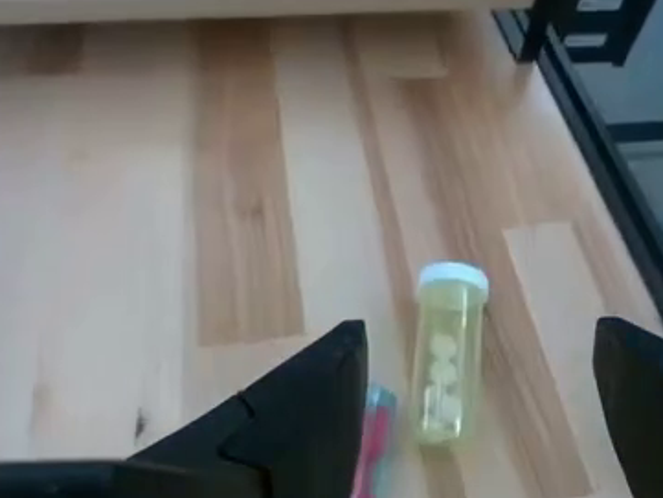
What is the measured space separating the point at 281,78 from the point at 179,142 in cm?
6.3

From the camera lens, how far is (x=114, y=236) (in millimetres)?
249

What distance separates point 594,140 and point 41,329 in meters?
0.252

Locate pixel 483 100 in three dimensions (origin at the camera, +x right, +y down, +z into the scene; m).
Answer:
(0.078, -0.076, 0.296)

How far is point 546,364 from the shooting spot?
21.4cm

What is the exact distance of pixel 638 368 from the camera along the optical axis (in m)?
0.081

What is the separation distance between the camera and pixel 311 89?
0.978 ft

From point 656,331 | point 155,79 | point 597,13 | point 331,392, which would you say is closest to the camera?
point 331,392

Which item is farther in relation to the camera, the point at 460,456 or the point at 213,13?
the point at 213,13

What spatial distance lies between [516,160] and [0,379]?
8.71 inches

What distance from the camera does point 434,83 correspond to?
30.3 cm

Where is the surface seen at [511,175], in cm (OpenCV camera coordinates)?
(8.4, -3.4, 26.8)

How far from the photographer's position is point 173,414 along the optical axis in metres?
0.207

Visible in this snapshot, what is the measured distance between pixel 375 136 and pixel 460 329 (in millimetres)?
110

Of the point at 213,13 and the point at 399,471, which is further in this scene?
the point at 213,13

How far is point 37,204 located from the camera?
0.257 meters

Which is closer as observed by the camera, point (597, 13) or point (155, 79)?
point (155, 79)

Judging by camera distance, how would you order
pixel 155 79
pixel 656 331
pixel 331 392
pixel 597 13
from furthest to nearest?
pixel 597 13 → pixel 155 79 → pixel 656 331 → pixel 331 392

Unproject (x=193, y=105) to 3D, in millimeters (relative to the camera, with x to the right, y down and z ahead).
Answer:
(-63, -67, 291)

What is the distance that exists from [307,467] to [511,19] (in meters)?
0.324

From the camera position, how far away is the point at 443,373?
8.10 inches

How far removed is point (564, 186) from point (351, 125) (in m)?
0.104

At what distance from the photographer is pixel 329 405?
80 millimetres
